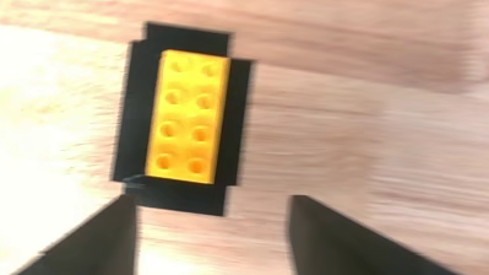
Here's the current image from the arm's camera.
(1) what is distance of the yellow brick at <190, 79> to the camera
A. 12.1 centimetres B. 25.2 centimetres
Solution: B
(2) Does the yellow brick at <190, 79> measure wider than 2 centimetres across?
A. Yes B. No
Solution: A
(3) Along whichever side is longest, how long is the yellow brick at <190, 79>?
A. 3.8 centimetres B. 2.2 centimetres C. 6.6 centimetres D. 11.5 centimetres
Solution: C
